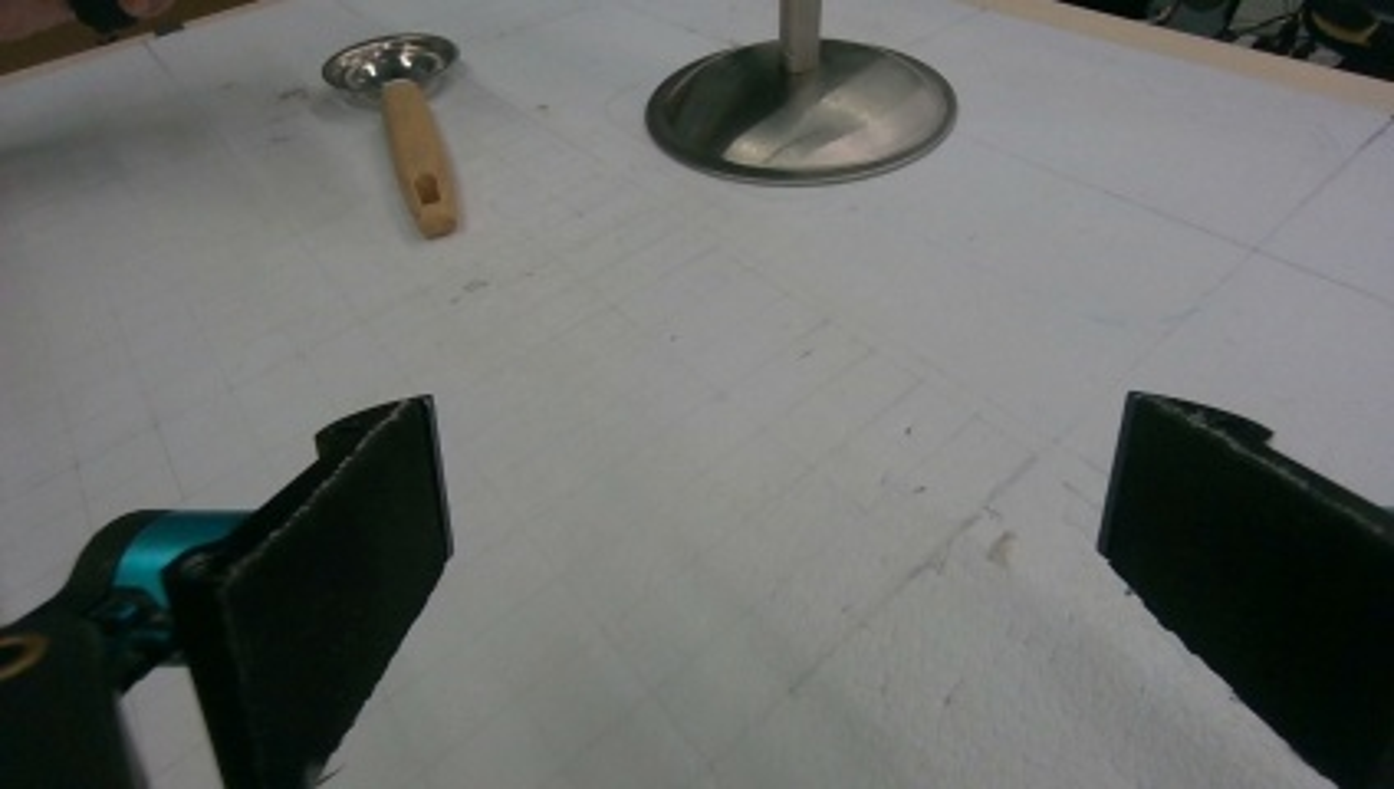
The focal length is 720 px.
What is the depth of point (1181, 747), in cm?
14.4
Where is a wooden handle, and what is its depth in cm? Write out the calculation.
Location: (412, 133)
Edge pixels: (395, 164), (446, 151)
Apparent size = √((446 − 395)² + (164 − 151)²) = 53 px
Real size ≈ 2.2 cm
Depth = focal length × real size ÷ apparent size = 720 × 2.2 ÷ 53 = 29.9 cm
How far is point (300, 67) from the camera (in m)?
0.43
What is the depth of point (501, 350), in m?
0.24
